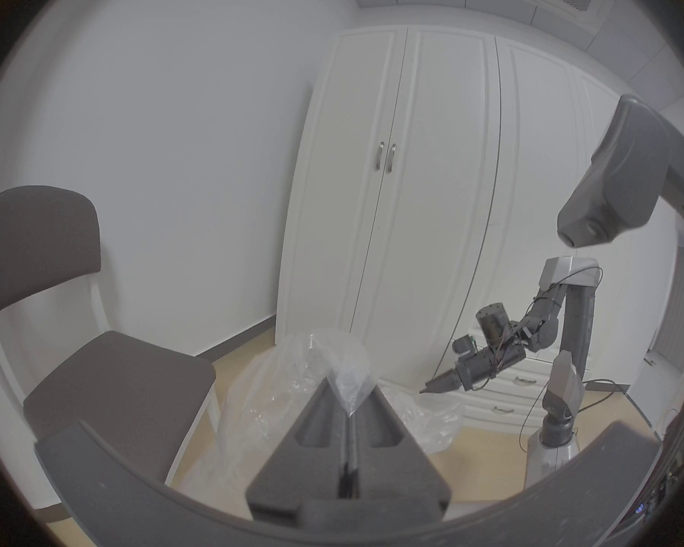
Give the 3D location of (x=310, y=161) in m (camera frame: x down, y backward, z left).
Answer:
(-0.476, -0.754, 0.135)

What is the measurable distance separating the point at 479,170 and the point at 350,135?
1.642 feet

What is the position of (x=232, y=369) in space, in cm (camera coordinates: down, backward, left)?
(49.0, -86.1, 56.0)

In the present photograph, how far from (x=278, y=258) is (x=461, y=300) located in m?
0.996

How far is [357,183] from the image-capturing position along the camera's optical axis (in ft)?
2.298

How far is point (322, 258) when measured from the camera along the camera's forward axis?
2.656 feet

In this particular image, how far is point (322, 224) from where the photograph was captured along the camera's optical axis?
783 mm

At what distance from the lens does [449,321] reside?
0.659 m

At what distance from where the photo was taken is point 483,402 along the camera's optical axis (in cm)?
64.0

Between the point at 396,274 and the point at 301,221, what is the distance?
1.482 feet

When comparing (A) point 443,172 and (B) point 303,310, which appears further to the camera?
(B) point 303,310

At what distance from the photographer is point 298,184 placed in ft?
2.602

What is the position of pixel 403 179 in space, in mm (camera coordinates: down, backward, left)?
(-335, -637, -221)

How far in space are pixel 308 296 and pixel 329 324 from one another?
0.155 meters

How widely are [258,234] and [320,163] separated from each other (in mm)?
489

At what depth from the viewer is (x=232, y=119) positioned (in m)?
0.594

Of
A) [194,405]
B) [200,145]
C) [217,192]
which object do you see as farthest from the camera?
[217,192]

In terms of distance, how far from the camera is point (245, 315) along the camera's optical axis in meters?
1.036

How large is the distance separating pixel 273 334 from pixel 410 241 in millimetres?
1037

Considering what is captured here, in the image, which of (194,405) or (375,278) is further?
(375,278)

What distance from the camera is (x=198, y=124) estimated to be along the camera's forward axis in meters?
0.490

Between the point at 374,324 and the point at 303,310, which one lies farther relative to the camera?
the point at 303,310

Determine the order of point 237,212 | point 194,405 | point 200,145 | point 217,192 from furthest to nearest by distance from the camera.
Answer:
point 237,212 → point 217,192 → point 200,145 → point 194,405
